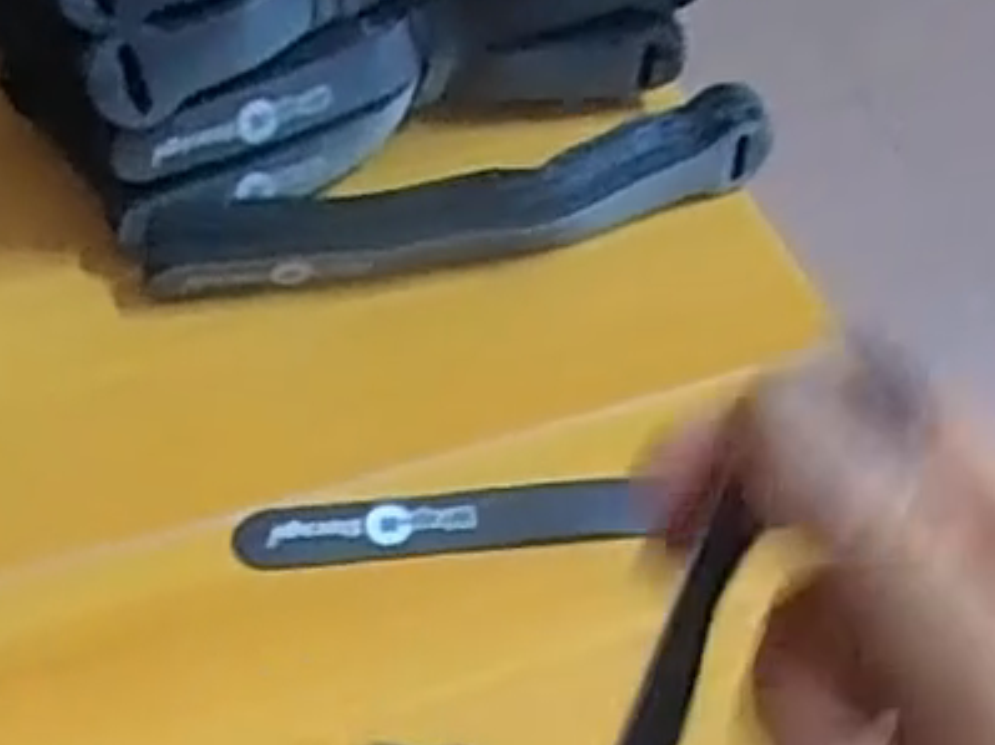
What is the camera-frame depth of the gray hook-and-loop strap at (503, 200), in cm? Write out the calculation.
Edge pixels: (142, 276), (773, 137)
Actual size across the view ~ 20.1 cm
Size in pixels = sqrt((773 - 142)**2 + (276 - 137)**2) = 646 px
Focal length ~ 1580 px
Depth = focal length * actual size / size in pixels = 1580 * 20.1 / 646 = 49.2 cm
